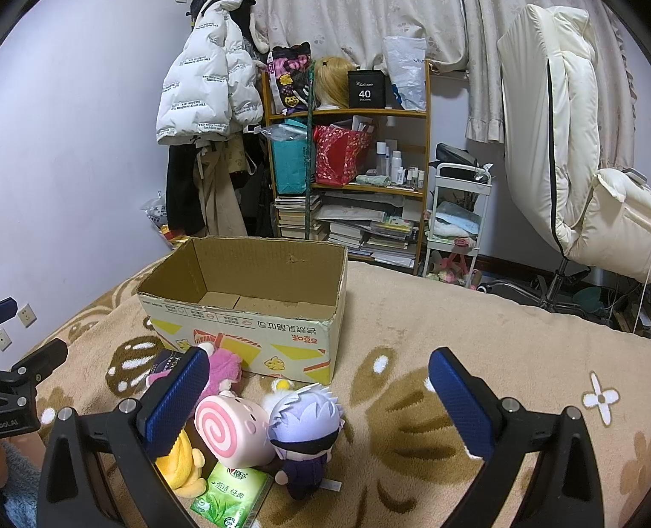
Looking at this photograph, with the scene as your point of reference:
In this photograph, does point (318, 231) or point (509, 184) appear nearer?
point (509, 184)

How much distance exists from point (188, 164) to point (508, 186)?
1.371m

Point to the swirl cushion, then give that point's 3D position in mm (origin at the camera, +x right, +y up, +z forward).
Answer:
[229,429], at (-83, -143, 183)

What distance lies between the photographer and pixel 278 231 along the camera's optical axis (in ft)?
4.215

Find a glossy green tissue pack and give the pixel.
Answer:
(231,493)

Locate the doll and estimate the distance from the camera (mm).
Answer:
(305, 434), 173 mm

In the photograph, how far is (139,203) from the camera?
1.067m

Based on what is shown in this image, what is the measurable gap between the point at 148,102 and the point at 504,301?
1623 millimetres

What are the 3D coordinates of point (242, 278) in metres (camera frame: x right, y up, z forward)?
(-0.132, -0.022, 0.402)

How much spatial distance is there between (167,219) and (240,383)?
1.141m

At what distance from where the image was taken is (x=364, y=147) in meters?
1.052

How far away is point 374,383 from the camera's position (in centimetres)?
28.8

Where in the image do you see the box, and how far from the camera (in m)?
[252,332], 0.253 m

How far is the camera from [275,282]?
39.7 cm

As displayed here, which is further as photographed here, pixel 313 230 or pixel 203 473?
pixel 313 230

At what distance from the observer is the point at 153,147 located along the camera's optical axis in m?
1.046

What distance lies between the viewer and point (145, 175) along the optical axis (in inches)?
41.52

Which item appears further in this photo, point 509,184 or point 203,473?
point 509,184

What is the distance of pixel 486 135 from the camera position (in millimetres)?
834

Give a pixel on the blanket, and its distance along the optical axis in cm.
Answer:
(469,332), 34.5 cm

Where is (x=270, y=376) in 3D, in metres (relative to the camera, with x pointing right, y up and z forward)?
(-0.067, -0.138, 0.298)

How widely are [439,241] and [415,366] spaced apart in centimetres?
66.9
